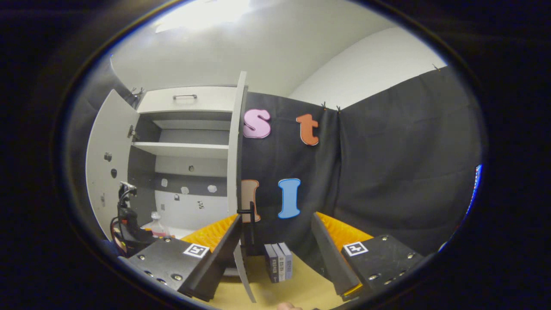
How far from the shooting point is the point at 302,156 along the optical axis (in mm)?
877

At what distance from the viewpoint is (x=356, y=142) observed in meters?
0.828

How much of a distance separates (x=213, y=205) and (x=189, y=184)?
0.196 meters

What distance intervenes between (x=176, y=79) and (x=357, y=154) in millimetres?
2617

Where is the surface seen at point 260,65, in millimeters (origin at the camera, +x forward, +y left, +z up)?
(1467, 211, 1448)

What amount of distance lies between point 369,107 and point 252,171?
3.076 ft

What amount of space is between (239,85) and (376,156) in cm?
81.9

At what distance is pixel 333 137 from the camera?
955 mm

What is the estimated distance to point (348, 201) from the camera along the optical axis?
2.554ft

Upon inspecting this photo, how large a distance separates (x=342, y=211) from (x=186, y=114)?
3.599ft

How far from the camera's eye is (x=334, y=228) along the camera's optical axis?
0.106m

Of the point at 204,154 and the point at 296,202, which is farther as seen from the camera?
the point at 296,202

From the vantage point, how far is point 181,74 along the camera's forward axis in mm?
1302

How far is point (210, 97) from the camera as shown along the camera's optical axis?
463 mm

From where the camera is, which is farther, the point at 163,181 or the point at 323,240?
the point at 163,181

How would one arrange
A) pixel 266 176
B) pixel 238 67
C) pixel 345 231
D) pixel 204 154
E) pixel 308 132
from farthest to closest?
pixel 238 67, pixel 308 132, pixel 266 176, pixel 204 154, pixel 345 231

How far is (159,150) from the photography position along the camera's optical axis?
47.3 cm

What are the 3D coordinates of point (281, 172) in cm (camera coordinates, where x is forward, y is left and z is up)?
(82.4, -3.5, -10.4)

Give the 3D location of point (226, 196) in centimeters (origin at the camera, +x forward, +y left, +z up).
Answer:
(70.6, 28.0, -24.5)

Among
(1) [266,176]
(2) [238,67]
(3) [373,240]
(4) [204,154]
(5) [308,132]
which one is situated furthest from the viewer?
(2) [238,67]

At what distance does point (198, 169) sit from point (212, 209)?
0.867ft

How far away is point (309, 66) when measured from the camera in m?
1.487

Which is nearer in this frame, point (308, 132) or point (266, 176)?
point (266, 176)
